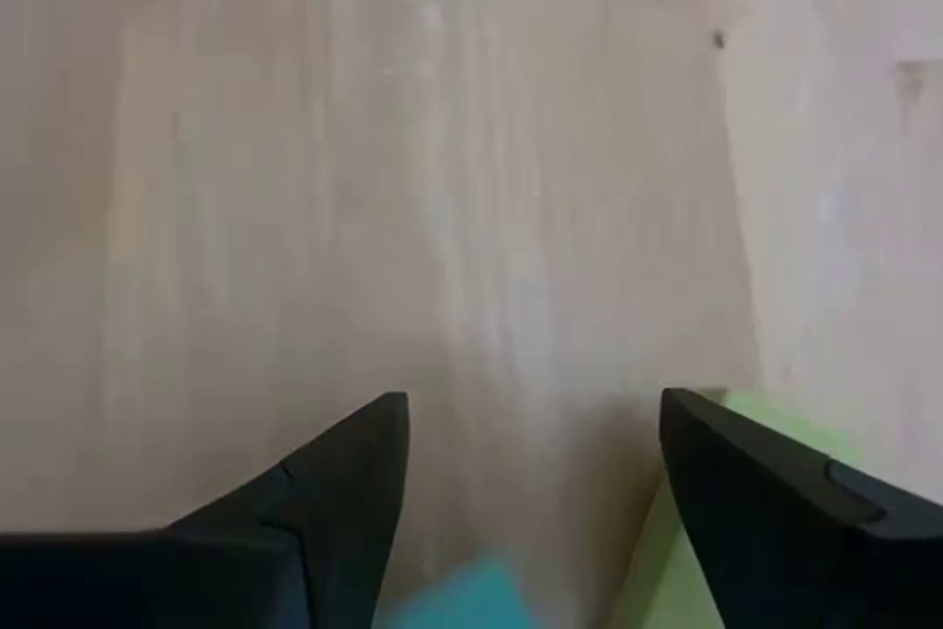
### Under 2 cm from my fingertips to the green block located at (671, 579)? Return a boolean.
false

